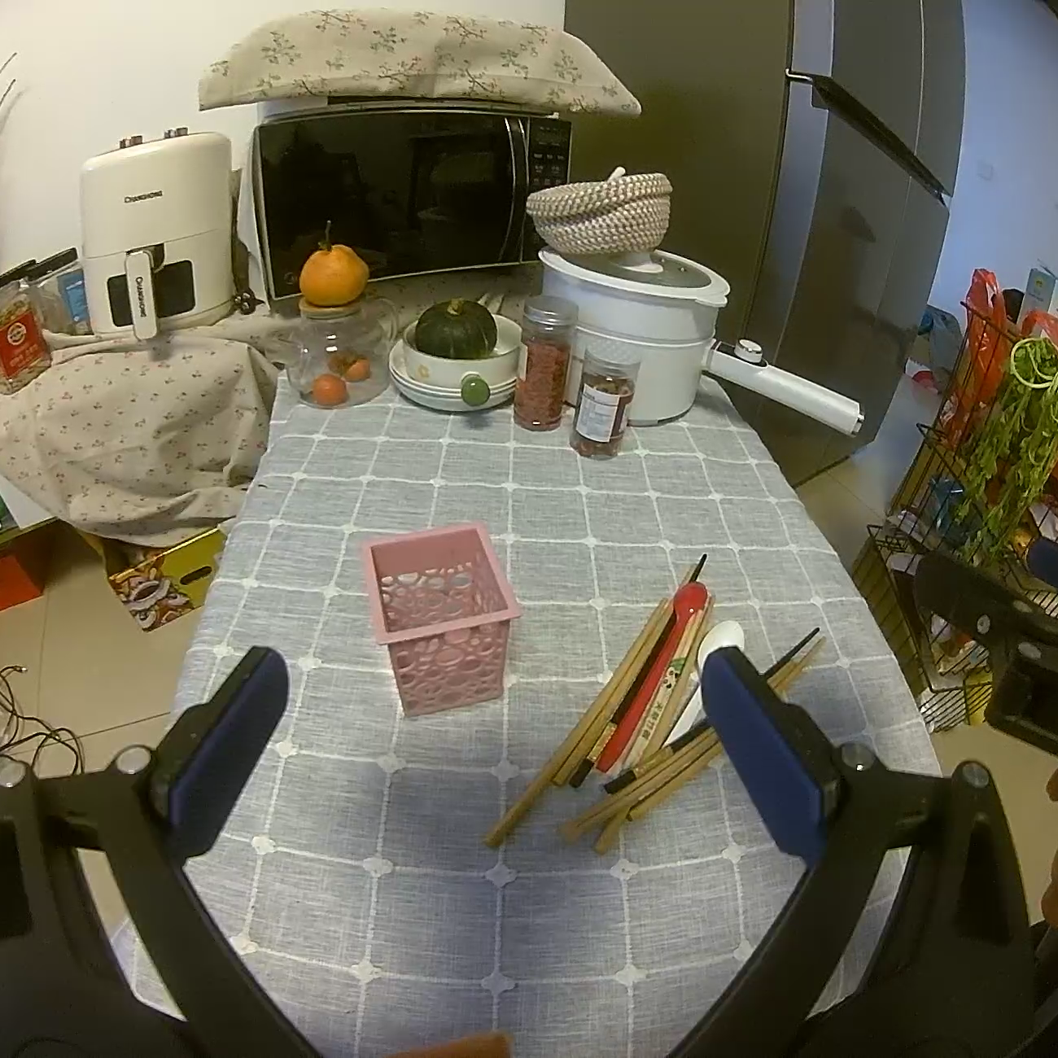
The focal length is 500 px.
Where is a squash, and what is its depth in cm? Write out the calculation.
Pixel: (457, 328)
Edges: (415, 329), (496, 329)
Size in pixels = 496 - 415 = 81 px
Actual size ≈ 9.6 cm
Depth = focal length × actual size / size in pixels = 500 × 9.6 / 81 = 59.3 cm
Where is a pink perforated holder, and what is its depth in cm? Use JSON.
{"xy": [435, 608], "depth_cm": 34.1}
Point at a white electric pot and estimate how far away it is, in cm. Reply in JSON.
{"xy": [652, 306], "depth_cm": 46.9}
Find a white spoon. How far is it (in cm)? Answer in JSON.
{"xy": [724, 633], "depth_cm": 34.5}
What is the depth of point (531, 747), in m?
0.297
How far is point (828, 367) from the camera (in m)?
0.728
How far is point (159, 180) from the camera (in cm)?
42.0
